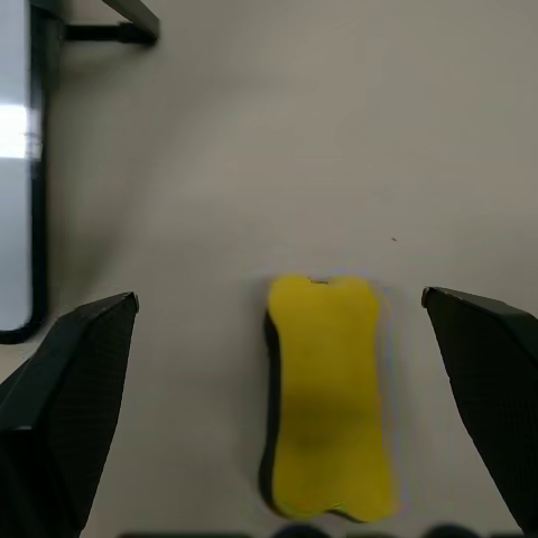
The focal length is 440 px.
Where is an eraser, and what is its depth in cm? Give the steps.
Location: (327, 395)
Edges: (327, 512), (332, 278)
Size in pixels = √((332 − 327)² + (512 − 278)²) = 234 px
True size ≈ 7.5 cm
Distance = focal length × true size ÷ size in pixels = 440 × 7.5 ÷ 234 = 14.1 cm
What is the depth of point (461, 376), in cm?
8.8
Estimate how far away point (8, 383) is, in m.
0.066
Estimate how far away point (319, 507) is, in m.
0.133
